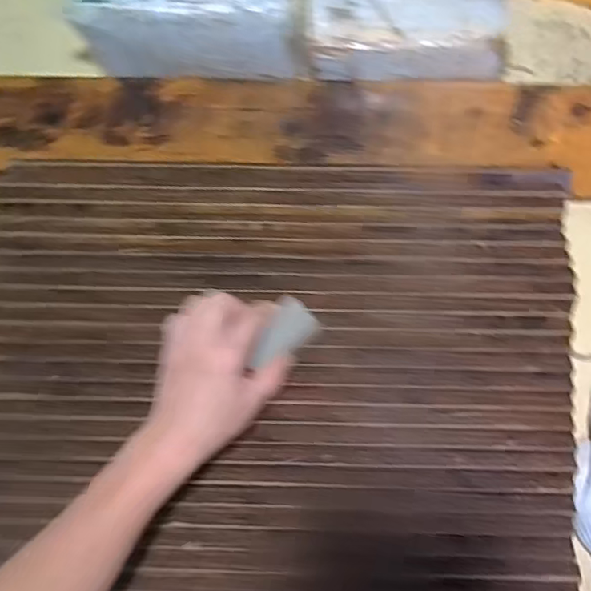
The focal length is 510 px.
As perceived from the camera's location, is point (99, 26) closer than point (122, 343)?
No

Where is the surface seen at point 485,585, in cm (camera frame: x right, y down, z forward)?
(15.8, 24.3, 37.8)

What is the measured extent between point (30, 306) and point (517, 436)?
1.489 ft

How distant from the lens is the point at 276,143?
57.6cm

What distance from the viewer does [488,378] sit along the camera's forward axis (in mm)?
426

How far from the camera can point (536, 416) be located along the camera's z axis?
0.405 meters

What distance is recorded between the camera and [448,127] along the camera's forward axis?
0.549m

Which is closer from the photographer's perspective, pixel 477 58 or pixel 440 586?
pixel 440 586

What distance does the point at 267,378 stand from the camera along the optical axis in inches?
16.65

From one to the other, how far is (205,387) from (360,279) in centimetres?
17.5

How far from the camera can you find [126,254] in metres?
0.532

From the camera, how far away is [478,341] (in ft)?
1.439

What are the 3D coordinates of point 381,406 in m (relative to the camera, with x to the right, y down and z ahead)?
(0.078, 0.101, 0.436)

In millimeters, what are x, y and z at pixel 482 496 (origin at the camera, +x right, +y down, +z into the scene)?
(160, 174, 398)

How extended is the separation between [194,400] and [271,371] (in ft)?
0.229

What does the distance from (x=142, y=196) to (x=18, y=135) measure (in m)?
0.185

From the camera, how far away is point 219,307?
42.7cm

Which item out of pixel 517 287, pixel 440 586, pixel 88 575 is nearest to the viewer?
pixel 88 575

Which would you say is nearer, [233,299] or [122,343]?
[233,299]

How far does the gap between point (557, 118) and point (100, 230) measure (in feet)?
1.581

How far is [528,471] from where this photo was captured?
1.294 ft

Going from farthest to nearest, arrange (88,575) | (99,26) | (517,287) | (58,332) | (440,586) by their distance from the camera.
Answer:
1. (99,26)
2. (58,332)
3. (517,287)
4. (440,586)
5. (88,575)

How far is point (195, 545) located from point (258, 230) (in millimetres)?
289
